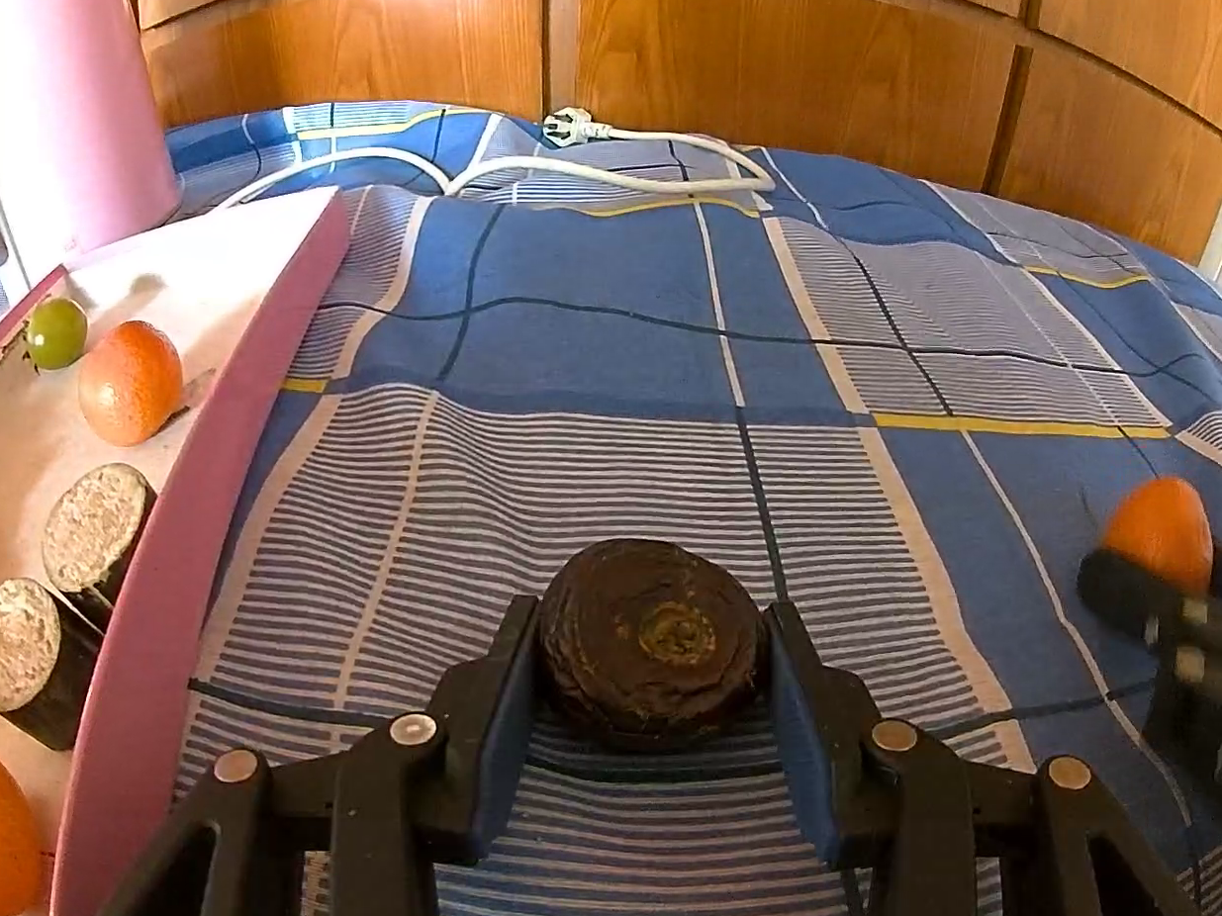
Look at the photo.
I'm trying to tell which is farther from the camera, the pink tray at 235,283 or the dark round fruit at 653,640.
My answer is the pink tray.
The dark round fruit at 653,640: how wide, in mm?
Looks like 39 millimetres.
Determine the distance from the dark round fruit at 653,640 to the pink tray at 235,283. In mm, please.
I'd say 244 millimetres.
